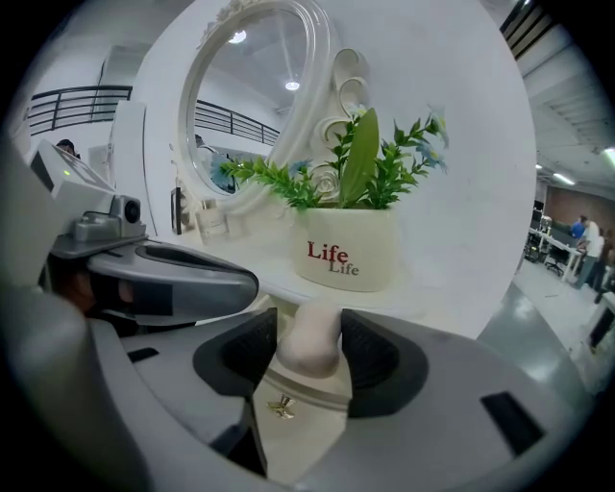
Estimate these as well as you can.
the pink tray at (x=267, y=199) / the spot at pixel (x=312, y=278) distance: pink tray not visible
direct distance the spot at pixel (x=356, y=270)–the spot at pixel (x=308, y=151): 19.1cm
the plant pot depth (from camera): 12.4cm
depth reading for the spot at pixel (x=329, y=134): 18.2cm
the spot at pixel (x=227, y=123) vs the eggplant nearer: can't see any eggplant
